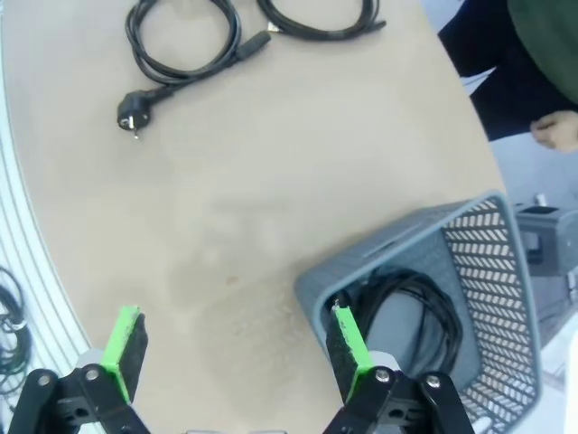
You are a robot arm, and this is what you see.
- In this picture, how far from the camera is the surface at (198, 354)? I need it in centimetres. Just the number.
= 33.9
- Is the surface at (392, 313) less than 50 cm from the camera? Yes or no?
= yes
- Length of the straight line joining the surface at (88, 277) and the surface at (103, 309)? I need it in centimetres. Just the number.
= 4.0
- How much distance separates the camera from the surface at (88, 277)? I need it in centimetres. Just the number.
= 31.6
- distance from camera to the surface at (205, 155)? I need it in centimetres. Just the number.
= 34.3
- How far is the surface at (392, 313) located from the surface at (216, 194)? I need it in centimetres. Just the number.
= 25.0
- Estimate how far from the lens the surface at (216, 194) is. I need it in centimetres. Just the number.
= 34.6
